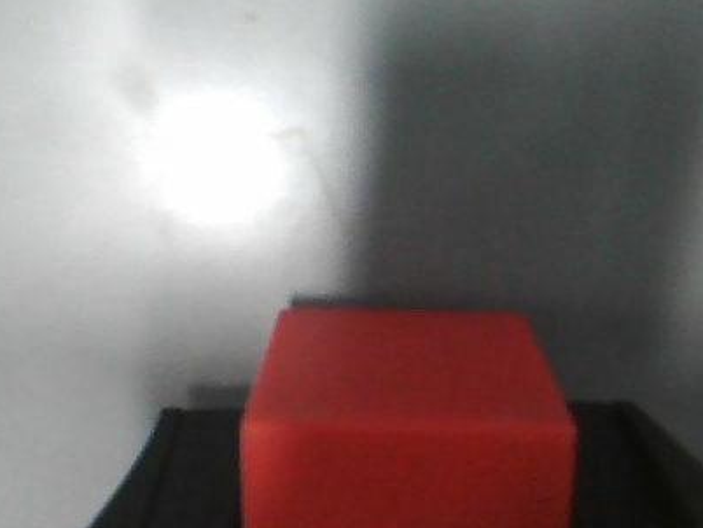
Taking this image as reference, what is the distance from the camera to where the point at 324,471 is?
9.0 centimetres

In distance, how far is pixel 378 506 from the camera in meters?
0.09

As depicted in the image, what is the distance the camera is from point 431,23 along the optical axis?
12.3 centimetres

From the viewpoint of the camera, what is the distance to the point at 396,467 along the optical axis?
3.51 inches

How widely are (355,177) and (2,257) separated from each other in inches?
2.31

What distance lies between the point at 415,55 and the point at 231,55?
0.03 metres

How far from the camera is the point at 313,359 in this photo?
104 millimetres

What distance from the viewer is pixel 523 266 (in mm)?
133

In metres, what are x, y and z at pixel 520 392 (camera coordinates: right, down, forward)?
(0.019, 0.014, 0.095)

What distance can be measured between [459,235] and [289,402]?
0.05 metres

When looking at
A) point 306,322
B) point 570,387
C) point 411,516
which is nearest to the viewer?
point 411,516

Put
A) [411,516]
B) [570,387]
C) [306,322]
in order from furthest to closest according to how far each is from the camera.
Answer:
[570,387] > [306,322] > [411,516]

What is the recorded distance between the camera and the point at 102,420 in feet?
0.49

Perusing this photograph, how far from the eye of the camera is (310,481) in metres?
0.09

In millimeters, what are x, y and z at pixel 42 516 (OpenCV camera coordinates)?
(-53, 43, 154)

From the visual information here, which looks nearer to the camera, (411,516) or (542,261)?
(411,516)

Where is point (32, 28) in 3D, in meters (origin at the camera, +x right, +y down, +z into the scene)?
(-0.047, -0.035, 0.129)

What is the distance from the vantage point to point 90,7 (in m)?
0.13

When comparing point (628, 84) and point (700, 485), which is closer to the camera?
point (700, 485)

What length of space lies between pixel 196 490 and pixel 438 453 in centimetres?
2.9

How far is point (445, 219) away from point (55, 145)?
6.1cm

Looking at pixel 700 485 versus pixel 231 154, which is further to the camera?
pixel 231 154

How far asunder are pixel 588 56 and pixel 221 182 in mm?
58
